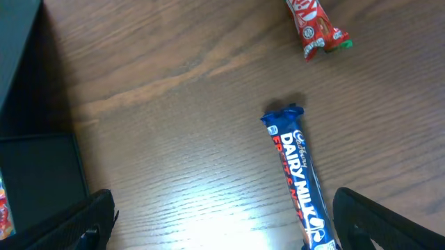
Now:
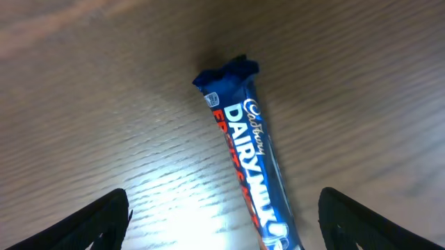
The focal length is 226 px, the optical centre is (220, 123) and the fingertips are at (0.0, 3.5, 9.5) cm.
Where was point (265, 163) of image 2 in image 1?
[307, 173]
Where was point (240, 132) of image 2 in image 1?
[291, 151]
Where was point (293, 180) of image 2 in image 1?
[329, 190]
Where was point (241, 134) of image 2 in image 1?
[291, 152]
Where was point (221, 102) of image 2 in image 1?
[278, 131]
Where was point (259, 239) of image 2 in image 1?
[302, 230]
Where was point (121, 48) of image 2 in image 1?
[215, 95]
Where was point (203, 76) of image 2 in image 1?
[267, 115]
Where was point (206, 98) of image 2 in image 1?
[269, 129]
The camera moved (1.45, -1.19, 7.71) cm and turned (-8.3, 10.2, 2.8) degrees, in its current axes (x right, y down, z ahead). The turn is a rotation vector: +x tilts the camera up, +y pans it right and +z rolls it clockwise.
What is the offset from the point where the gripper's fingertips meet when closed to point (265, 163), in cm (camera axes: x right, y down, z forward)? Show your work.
Match in image 1: (307, 173)
Lens distortion: small
With the camera's turn undone = (307, 173) rotated by (8.3, -10.2, -2.8) degrees = (263, 135)
Parallax in y = 135 - 163 = -28 px
Pixels from centre = 135 - 123 = 12 px
Depth = (focal length * move down - pixels from centre * move ahead) / parallax = (226 * (-1.19) - 12 * 7.71) / (-28) = (-268.94 - 92.52) / (-28) = -361.46 / (-28) = 12.9 cm
Right of the camera = (x - centre x) * depth / focal length = (265 - 220) * 12.9 / 226 = 2.6 cm
Down from the camera = (y - centre y) * depth / focal length = (163 - 123) * 12.9 / 226 = 2.3 cm
Offset = (right, down, depth) - fingertips = (2.6, 2.3, 12.9) - (0.0, 3.5, 9.5) = (2.6, -1.2, 3.4) cm
Between the fingers? no
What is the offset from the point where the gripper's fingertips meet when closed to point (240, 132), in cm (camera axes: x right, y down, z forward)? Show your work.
Match in image 1: (291, 151)
Lens distortion: small
With the camera's turn undone = (291, 151) rotated by (8.3, -10.2, -2.8) degrees = (249, 115)
Parallax in y = 115 - 132 = -17 px
Pixels from centre = 115 - 123 = -8 px
Depth = (focal length * move down - pixels from centre * move ahead) / parallax = (226 * (-1.19) - (-8) * 7.71) / (-17) = (-268.94 - (-61.68)) / (-17) = -207.26 / (-17) = 12.2 cm
Right of the camera = (x - centre x) * depth / focal length = (240 - 220) * 12.2 / 226 = 1.1 cm
Down from the camera = (y - centre y) * depth / focal length = (132 - 123) * 12.2 / 226 = 0.5 cm
Offset = (right, down, depth) - fingertips = (1.1, 0.5, 12.2) - (0.0, 3.5, 9.5) = (1.1, -3.0, 2.7) cm
Between the fingers? no
